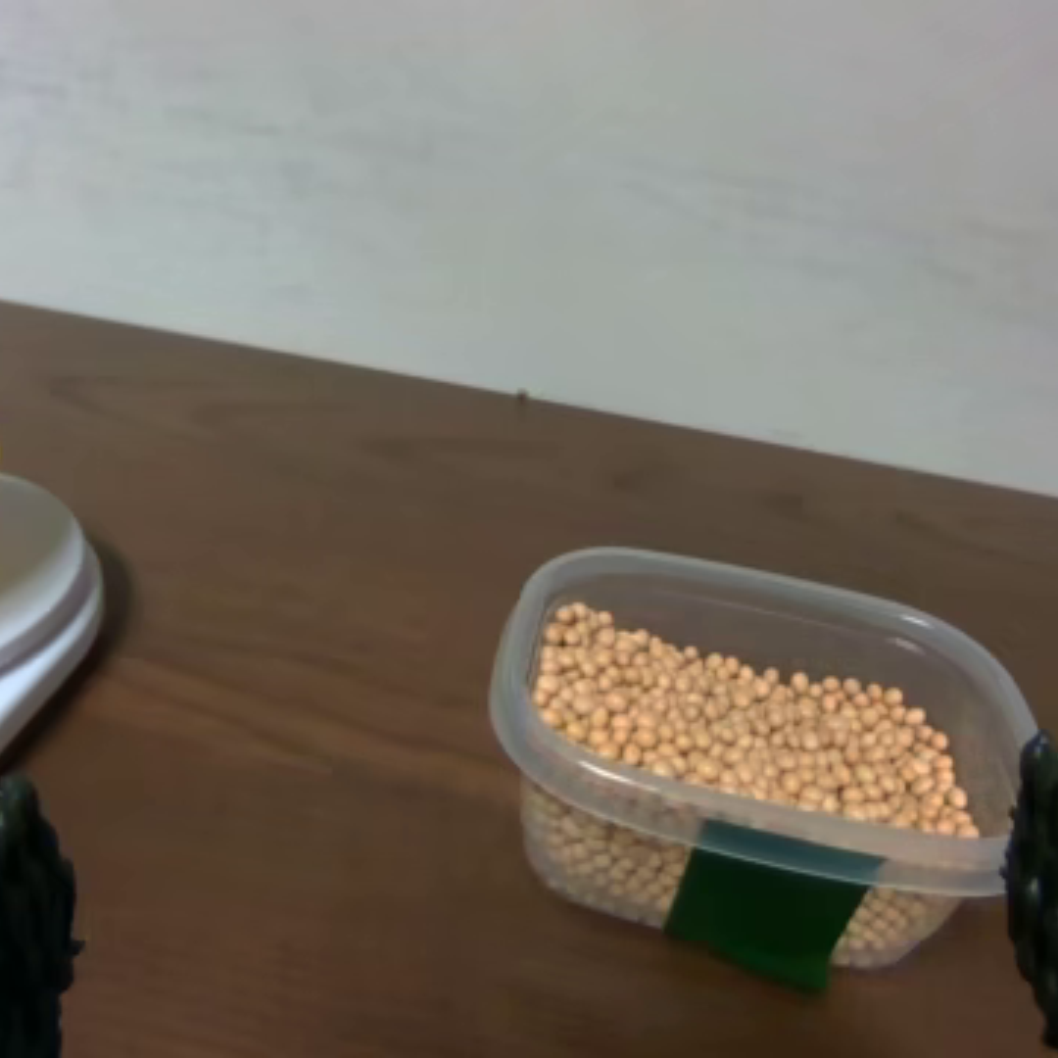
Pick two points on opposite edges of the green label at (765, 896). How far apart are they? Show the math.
True size ≈ 4.7 cm
Edge pixels: (685, 868), (846, 926)
Size in the image = √((846 - 685)² + (926 - 868)²) = 171 px
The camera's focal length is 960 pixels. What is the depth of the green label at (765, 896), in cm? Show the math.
Depth = focal length · true size / size in the image = 960 · 4.7 / 171 = 26.4 cm
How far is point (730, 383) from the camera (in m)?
0.596
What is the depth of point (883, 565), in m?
0.497
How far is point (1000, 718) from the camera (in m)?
0.289
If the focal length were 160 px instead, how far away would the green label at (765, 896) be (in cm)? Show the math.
Depth = focal length · true size / size in the image = 160 · 4.7 / 171 = 4.4 cm
